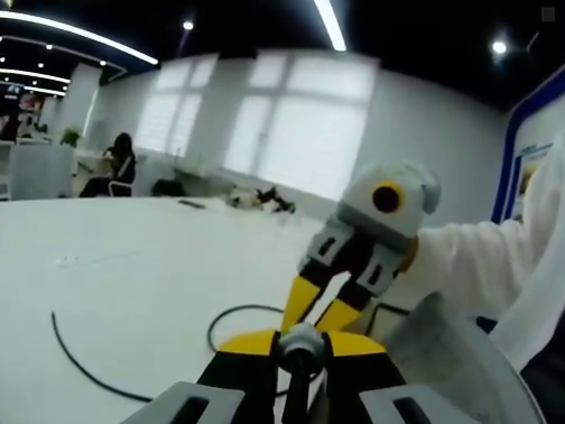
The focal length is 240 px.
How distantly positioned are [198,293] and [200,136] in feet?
9.774

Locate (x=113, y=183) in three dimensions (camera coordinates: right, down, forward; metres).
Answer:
(-1.768, -0.320, 2.018)

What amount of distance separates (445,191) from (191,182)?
2764 millimetres

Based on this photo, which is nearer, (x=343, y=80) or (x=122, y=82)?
(x=343, y=80)

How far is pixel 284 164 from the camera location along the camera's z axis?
2.654 meters

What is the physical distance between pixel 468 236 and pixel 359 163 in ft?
7.401

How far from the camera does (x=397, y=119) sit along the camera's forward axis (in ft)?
7.199

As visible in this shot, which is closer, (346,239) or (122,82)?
(346,239)

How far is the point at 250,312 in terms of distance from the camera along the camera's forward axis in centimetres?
49.4

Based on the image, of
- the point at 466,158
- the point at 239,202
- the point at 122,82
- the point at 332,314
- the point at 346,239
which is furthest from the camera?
the point at 122,82

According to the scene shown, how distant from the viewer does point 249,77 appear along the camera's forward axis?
2780 millimetres

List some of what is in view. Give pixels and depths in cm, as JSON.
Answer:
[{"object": "gland", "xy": [300, 347], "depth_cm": 8.8}]

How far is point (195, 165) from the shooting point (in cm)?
288.8

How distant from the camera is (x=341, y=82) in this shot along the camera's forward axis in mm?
2387

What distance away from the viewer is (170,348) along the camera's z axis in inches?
12.30

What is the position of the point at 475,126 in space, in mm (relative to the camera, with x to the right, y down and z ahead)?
(2113, -1002, 1862)

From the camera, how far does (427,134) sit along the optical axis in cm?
208.6

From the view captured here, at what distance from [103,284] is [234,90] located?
10.011 feet
